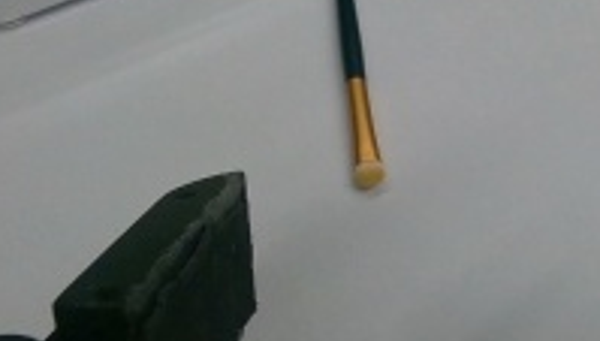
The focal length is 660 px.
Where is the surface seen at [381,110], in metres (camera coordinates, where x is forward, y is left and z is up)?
(0.236, -0.030, 0.022)

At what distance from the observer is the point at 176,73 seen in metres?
0.246

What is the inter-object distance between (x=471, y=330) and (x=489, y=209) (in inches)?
1.69

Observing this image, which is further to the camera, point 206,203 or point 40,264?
point 40,264

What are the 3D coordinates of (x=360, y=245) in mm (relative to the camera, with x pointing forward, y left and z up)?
(206, -20, -24)

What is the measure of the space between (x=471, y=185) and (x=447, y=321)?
50mm

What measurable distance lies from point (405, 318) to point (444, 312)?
1.2 centimetres

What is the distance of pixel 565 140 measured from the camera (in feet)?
0.744

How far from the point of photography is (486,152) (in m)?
0.225

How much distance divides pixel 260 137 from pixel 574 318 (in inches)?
4.67

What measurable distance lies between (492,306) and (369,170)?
5.9 centimetres

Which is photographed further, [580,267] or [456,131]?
[456,131]

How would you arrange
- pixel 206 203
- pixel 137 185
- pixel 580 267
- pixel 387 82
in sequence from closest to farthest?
pixel 206 203
pixel 580 267
pixel 137 185
pixel 387 82

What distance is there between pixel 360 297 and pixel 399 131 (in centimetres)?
6.4

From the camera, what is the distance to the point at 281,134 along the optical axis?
0.230 meters

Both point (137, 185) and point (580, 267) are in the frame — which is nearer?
point (580, 267)

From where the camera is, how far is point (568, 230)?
20.6 cm

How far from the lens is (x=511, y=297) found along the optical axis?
194 mm

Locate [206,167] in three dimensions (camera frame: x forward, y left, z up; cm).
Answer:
(22.3, 2.9, 0.1)

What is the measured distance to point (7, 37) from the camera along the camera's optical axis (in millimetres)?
256

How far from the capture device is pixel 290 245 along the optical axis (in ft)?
0.678

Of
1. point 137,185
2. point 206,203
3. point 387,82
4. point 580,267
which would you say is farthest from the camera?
point 387,82

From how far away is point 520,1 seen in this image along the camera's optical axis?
0.268m
